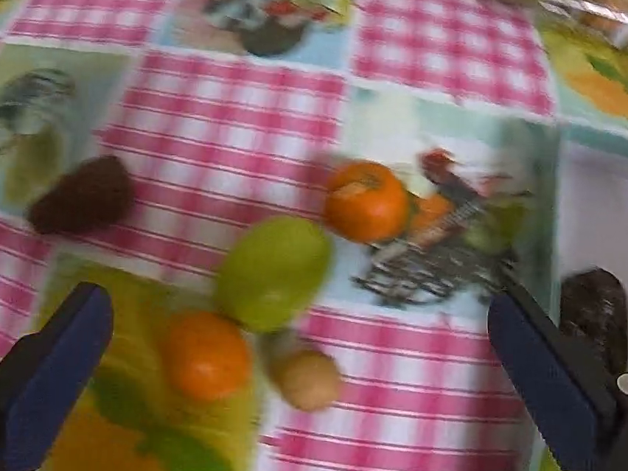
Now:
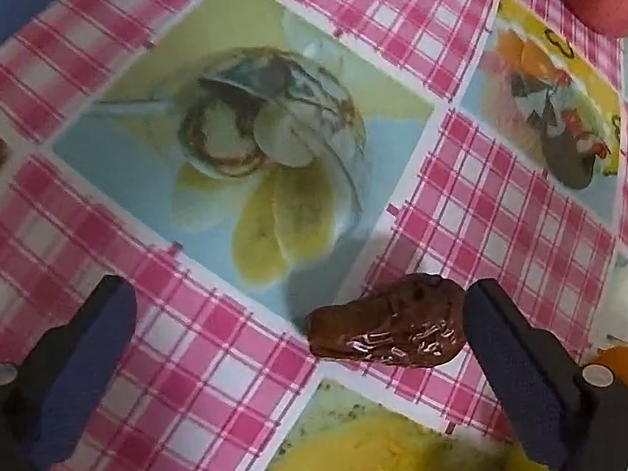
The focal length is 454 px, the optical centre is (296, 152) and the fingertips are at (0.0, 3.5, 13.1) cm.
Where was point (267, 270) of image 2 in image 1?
[25, 197]
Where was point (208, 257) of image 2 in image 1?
out of view
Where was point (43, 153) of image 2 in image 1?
out of view
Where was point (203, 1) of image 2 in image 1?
out of view
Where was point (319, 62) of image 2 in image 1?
[50, 67]
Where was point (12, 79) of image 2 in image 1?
out of view
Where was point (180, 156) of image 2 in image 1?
out of view
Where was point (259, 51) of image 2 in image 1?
[16, 78]
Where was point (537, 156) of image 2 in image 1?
[235, 48]
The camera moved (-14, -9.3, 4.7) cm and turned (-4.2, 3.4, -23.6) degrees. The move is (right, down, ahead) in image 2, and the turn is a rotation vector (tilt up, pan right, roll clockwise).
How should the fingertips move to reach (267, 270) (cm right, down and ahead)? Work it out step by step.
Same point in image 1: (25, 197)
Lens distortion: too large to triangulate
Depth by eye ~ 14.9 cm
Right of the camera = (x - centre x) * depth / focal length = (267 - 296) * 14.9 / 454 = -1.0 cm
Down from the camera = (y - centre y) * depth / focal length = (270 - 152) * 14.9 / 454 = 3.9 cm
From the fingertips = (right, down, depth) - fingertips = (-1.0, 3.9, 14.9) - (0.0, 3.5, 13.1) = (-1.0, 0.4, 1.8) cm
Between the fingers? no
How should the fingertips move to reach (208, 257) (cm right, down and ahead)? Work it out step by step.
Same point in image 1: out of view, so can't triangulate
Depth by eye ~ 14.6 cm
Right of the camera = (x - centre x) * depth / focal length = (208 - 296) * 14.6 / 454 = -2.8 cm
Down from the camera = (y - centre y) * depth / focal length = (257 - 152) * 14.6 / 454 = 3.4 cm
From the fingertips = (right, down, depth) - fingertips = (-2.8, 3.4, 14.6) - (0.0, 3.5, 13.1) = (-2.8, -0.1, 1.5) cm
Between the fingers? no
